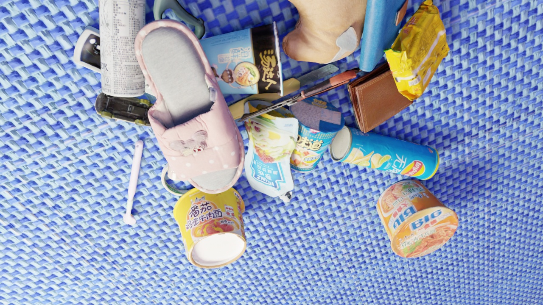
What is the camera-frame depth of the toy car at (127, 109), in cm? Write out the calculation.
Edge pixels: (94, 105), (147, 112)
Physical size parallel to the image plane ≈ 8.3 cm
Apparent size = √((147 - 94)² + (112 - 105)²) = 53 px
Focal length ≈ 390 px
Distance from the camera = focal length × physical size / apparent size = 390 × 8.3 / 53 = 61.1 cm
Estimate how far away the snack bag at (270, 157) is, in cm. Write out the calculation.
Edge pixels: (270, 102), (270, 196)
Physical size parallel to the image plane ≈ 16.5 cm
Apparent size = 196 - 102 = 94 px
Distance from the camera = focal length × physical size / apparent size = 390 × 16.5 / 94 = 68.5 cm
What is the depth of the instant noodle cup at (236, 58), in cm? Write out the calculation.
Edge pixels: (200, 42), (279, 42)
Physical size parallel to the image plane ≈ 11.7 cm
Apparent size = 279 - 200 = 79 px
Distance from the camera = focal length × physical size / apparent size = 390 × 11.7 / 79 = 57.8 cm
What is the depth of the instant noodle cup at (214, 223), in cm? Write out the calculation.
Edge pixels: (209, 193), (209, 268)
Physical size parallel to the image plane ≈ 14.3 cm
Apparent size = 268 - 193 = 75 px
Distance from the camera = focal length × physical size / apparent size = 390 × 14.3 / 75 = 74.4 cm
